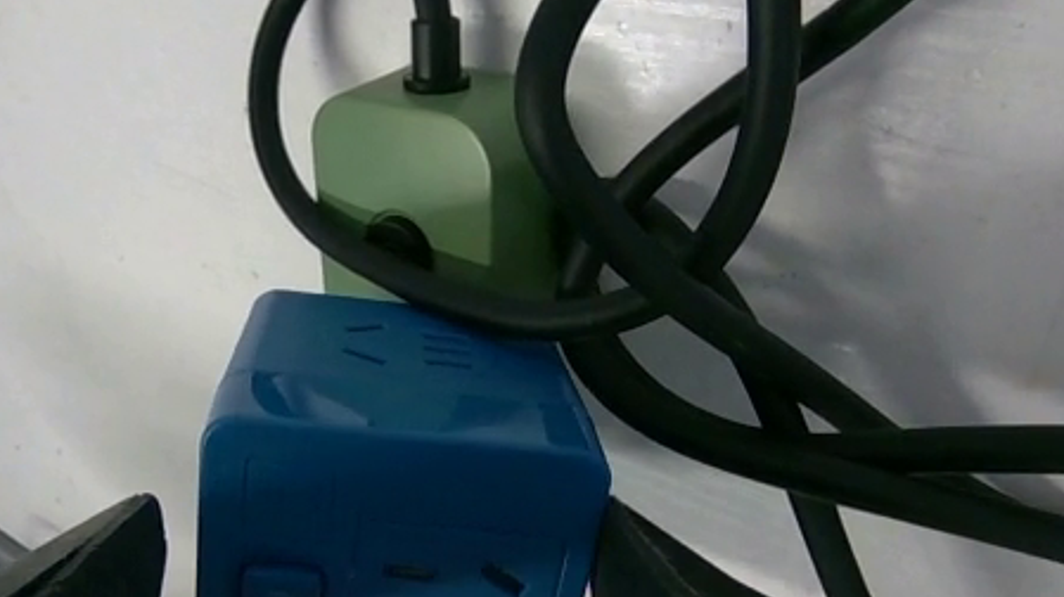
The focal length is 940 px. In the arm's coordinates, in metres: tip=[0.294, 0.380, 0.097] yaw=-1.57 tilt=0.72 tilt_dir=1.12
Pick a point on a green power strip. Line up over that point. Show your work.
Green power strip: pixel (437, 181)
Going straight down, the gripper lands at: (371, 518)
Gap right in the image ≈ -0.027 m, after correcting for the viewing angle (in raw pixels, the point is right of the landing spot)
Gap up in the image ≈ 0.034 m
Image right, in the arm's axes = (cos(yaw), sin(yaw)) = (cos(-1.57), sin(-1.57)) = (0.001, -1.000)
Image up, in the arm's axes = (-sin(yaw), cos(yaw)) = (1.000, 0.001)
Move = gap right × image right + gap up × image up = -0.027 × (0.001, -1.000) + 0.034 × (1.000, 0.001) = (0.034, 0.027) m
Target = tip + move = (0.294, 0.380) + (0.034, 0.027) = (0.328, 0.407) m
Length of the move = √(0.034² + 0.027²) = 0.043 m
Already lined up (within 0.02 m)? 0.043 ≥ 0.02, so no
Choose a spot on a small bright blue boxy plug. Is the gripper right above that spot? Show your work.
Small bright blue boxy plug: pixel (404, 467)
Going straight down, the gripper lands at: (371, 518)
Gap right in the image ≈ 0.012 m
Gap up in the image ≈ 0.019 m
Image right, in the arm's axes = (cos(yaw), sin(yaw)) = (cos(-1.57), sin(-1.57)) = (0.001, -1.000)
Image up, in the arm's axes = (-sin(yaw), cos(yaw)) = (1.000, 0.001)
Move = gap right × image right + gap up × image up = 0.012 × (0.001, -1.000) + 0.019 × (1.000, 0.001) = (0.019, -0.012) m
Target = tip + move = (0.294, 0.380) + (0.019, -0.012) = (0.313, 0.368) m
Length of the move = √(0.019² + (-0.012)²) = 0.022 m
Lined up (within 0.02 m)? 0.022 ≥ 0.02, so no
